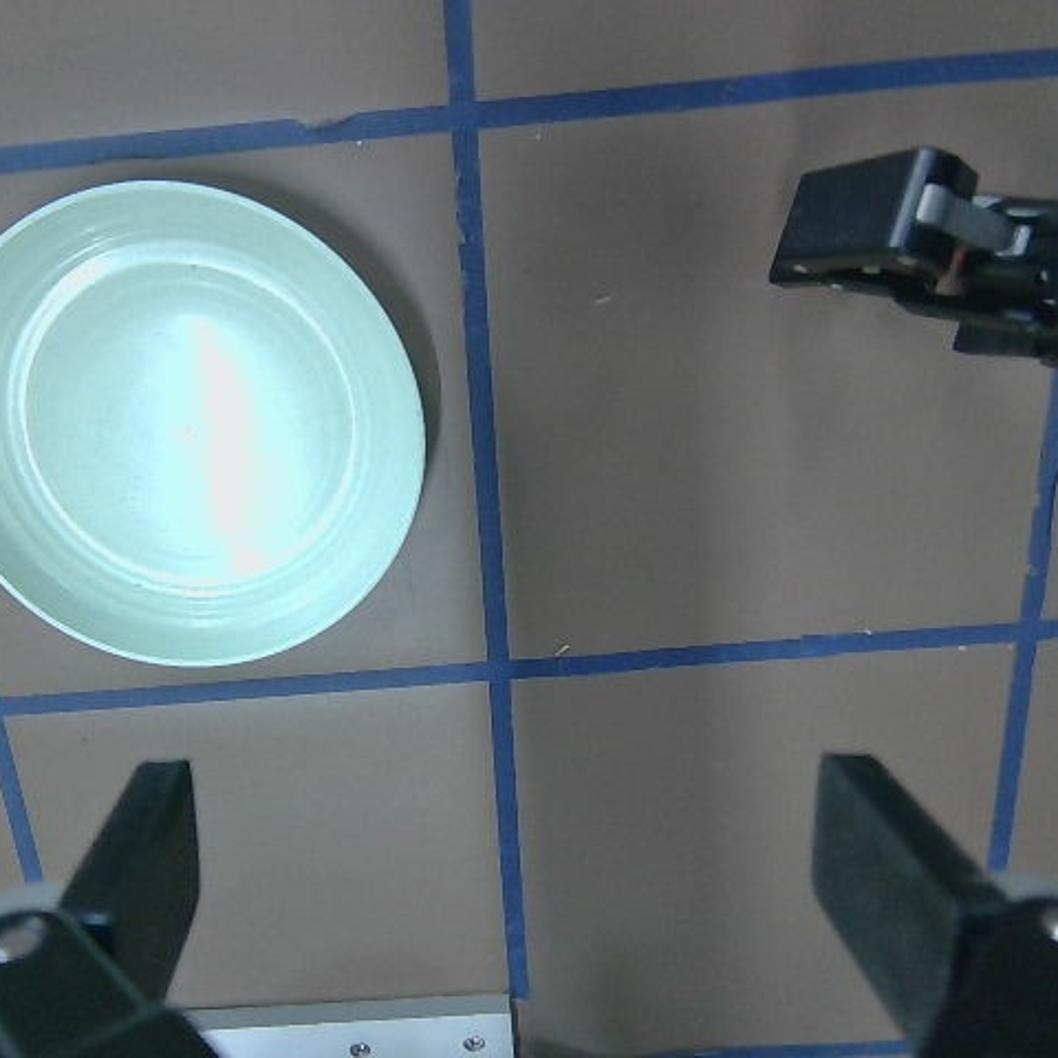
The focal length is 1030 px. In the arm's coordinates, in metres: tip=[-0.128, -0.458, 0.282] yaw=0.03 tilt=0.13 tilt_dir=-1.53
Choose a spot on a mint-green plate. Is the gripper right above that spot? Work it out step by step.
Mint-green plate: at (175, 408)
Going straight down, the gripper lands at: (470, 392)
Error right in the picture ≈ -0.121 m
Error up in the picture ≈ -0.002 m
Picture right, in the arm's axes = (cos(yaw), sin(yaw)) = (cos(0.03), sin(0.03)) = (1.000, 0.030)
Picture up, in the arm's axes = (-sin(yaw), cos(yaw)) = (-0.030, 1.000)
Move = error right × picture right + error up × picture up = -0.121 × (1.000, 0.030) + (-0.002) × (-0.030, 1.000) = (-0.121, -0.006) m
Target = tip + move = (-0.128, -0.458) + (-0.121, -0.006) = (-0.249, -0.464) m
Length of the move = √((-0.121)² + (-0.006)²) = 0.121 m
Lined up (within 0.02 m)? 0.121 ≥ 0.02, so no
